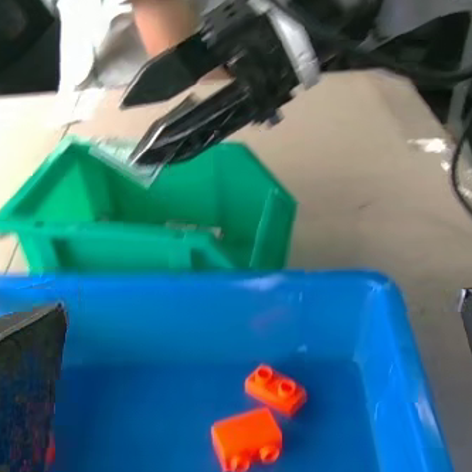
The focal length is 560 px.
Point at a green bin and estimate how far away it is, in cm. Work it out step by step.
Location: (216, 211)
Opposite edges: (4, 206), (293, 201)
Apparent span = √((293 − 4)² + (206 − 201)²) = 289 px
True span ≈ 18.9 cm
Distance = focal length × true span ÷ apparent span = 560 × 18.9 ÷ 289 = 36.6 cm
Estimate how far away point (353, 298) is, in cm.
28.4
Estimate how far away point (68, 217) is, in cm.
39.2
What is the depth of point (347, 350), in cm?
30.3
